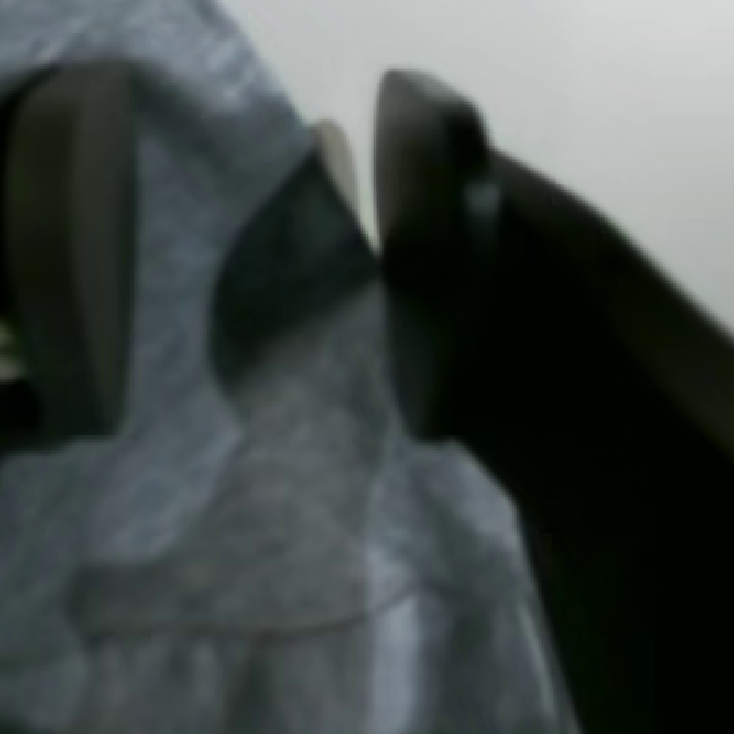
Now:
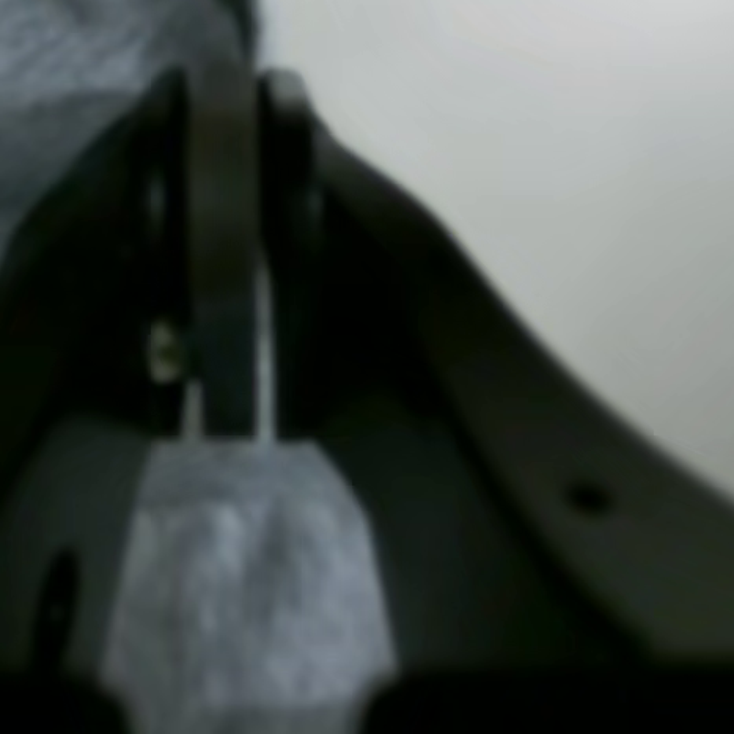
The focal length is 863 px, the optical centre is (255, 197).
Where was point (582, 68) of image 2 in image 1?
[652, 115]
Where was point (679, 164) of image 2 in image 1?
out of view
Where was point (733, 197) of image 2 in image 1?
out of view
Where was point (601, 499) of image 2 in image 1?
on the gripper
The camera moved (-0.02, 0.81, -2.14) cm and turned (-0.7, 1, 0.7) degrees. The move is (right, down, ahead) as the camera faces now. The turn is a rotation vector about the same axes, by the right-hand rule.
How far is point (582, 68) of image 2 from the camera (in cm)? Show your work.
Same point in image 1: (652, 115)
Lens distortion: small
Corrected for the turn = (652, 115) rotated by (0.7, -1, -0.7) degrees = (633, 100)
Parallax in x = 633 − 582 = 51 px
Pixels from centre = 633 − 255 = 378 px
Depth = (focal length × move right − pixels from centre × move ahead) / parallax = (863 × (-0.02) − 378 × (-2.14)) / 51 = (-17.26 − (-808.92)) / 51 = 791.66 / 51 = 15.5 cm
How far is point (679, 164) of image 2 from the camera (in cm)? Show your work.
Same point in image 1: out of view, so can't triangulate
Depth by eye ≈ 15.9 cm
